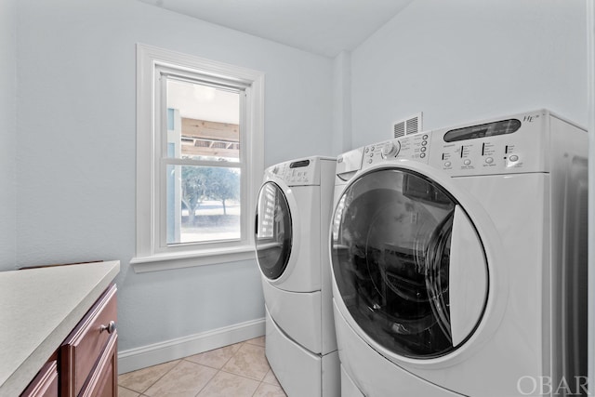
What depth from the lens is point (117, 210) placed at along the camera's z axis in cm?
165

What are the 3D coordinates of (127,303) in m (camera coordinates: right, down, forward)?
(-1.07, 0.66, 1.68)

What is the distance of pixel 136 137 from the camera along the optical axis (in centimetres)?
170

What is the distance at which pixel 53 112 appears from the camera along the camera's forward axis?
1.50 metres

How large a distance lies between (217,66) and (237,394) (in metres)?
2.11

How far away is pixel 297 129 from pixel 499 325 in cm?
194

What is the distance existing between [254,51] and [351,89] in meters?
0.88

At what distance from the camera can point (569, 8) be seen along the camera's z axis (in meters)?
1.06

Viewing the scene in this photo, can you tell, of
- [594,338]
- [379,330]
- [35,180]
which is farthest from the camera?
[35,180]

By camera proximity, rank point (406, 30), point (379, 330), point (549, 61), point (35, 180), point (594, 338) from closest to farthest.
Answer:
point (594, 338), point (379, 330), point (549, 61), point (35, 180), point (406, 30)

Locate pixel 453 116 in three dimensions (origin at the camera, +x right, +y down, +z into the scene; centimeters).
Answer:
(89, -47, 151)

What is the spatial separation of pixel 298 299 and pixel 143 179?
126cm

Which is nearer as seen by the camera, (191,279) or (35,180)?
(35,180)

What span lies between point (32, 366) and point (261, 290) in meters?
1.69

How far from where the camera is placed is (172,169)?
190 cm

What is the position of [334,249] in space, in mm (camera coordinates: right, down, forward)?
(144, 201, 1040)

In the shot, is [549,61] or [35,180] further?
[35,180]

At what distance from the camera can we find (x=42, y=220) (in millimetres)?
1479

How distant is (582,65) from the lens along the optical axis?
3.37ft

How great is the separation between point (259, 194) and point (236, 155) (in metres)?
0.63

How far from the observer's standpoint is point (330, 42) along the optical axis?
219cm

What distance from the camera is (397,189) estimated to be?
0.79m
